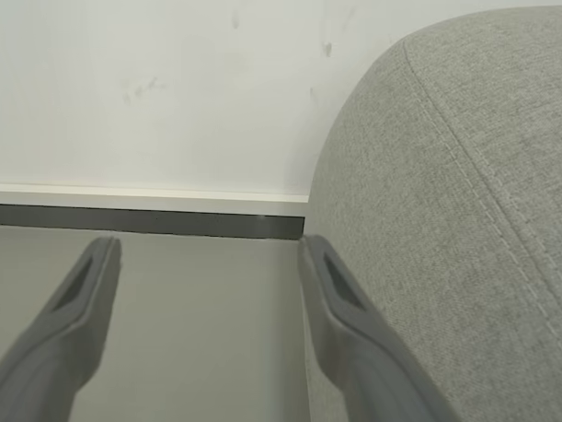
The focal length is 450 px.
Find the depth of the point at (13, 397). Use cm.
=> approximately 6cm
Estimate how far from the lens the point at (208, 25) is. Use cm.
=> approximately 43cm
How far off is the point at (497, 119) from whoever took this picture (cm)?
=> approximately 19cm
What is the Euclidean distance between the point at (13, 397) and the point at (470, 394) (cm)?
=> approximately 12cm
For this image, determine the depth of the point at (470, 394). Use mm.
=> approximately 136mm
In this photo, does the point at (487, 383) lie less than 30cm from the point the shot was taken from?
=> yes
